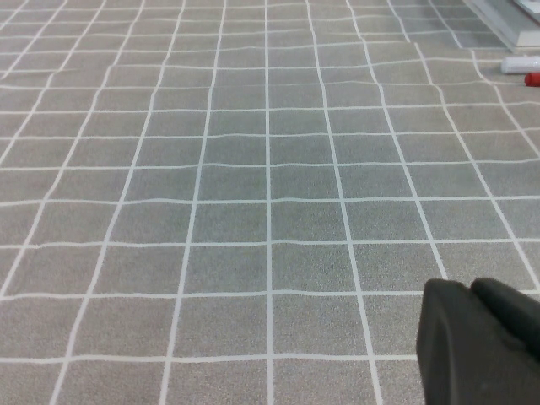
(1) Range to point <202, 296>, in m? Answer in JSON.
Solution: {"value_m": 0.272}
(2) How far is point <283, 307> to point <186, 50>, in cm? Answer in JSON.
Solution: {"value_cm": 33.2}
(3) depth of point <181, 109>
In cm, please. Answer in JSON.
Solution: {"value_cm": 42.2}
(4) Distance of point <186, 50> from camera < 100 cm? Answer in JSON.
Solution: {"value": true}
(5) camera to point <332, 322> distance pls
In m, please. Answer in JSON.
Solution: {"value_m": 0.251}
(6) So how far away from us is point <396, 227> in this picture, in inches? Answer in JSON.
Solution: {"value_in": 11.7}
